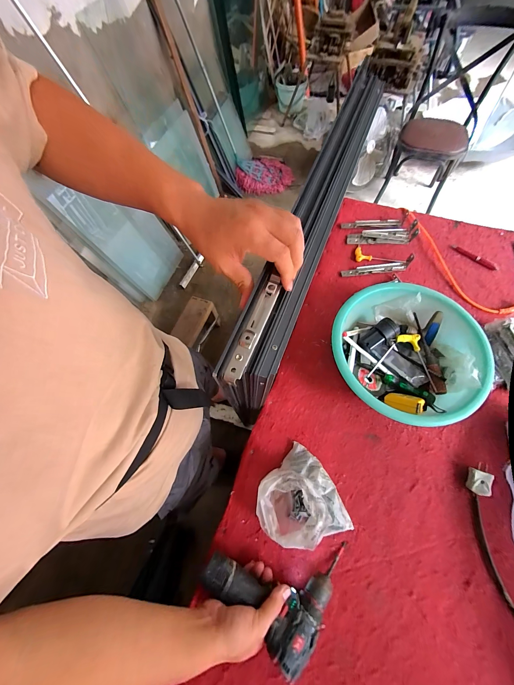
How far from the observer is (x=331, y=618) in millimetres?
453

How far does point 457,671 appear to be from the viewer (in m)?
0.420

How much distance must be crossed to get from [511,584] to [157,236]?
2.242m

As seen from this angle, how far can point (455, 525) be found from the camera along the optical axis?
49.5 cm

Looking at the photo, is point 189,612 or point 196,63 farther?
point 196,63

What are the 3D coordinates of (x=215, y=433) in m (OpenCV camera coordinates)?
(-0.224, 0.484, 1.337)

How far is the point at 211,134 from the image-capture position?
6.048 feet

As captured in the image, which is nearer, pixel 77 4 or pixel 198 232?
pixel 198 232

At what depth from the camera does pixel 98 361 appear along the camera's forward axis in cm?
25.8

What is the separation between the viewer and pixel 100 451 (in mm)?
267

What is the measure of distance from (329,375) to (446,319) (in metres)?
0.302

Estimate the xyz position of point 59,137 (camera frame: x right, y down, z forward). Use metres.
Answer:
(-0.232, -0.241, 0.293)

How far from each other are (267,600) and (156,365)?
426 millimetres

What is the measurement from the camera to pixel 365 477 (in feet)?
1.730

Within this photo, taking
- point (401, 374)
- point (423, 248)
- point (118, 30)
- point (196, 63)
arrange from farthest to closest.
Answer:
point (196, 63), point (118, 30), point (423, 248), point (401, 374)

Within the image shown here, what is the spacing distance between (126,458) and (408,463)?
1.805 ft

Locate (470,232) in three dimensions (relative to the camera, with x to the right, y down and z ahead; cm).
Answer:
(66.5, -34.3, 77.8)

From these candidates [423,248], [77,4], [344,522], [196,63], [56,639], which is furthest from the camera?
[196,63]

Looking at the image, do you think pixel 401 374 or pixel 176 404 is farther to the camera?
pixel 401 374

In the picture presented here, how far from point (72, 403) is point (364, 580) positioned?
0.593 meters

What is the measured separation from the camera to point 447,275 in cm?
72.4

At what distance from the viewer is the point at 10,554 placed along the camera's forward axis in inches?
7.49

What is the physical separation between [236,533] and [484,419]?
0.602 metres
